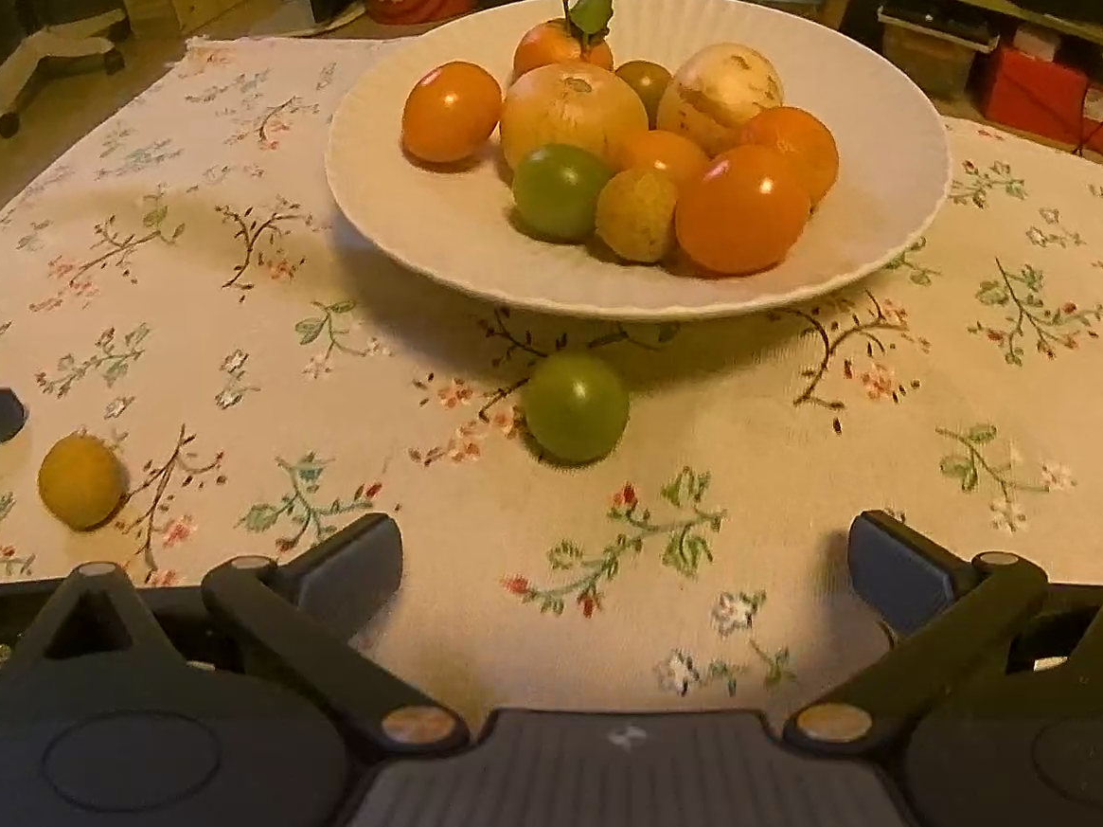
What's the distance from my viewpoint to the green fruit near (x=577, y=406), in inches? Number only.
6.6
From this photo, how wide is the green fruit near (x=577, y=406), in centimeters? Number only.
2.7
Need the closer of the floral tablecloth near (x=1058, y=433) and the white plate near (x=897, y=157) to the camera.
floral tablecloth
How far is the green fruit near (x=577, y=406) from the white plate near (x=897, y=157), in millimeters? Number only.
137
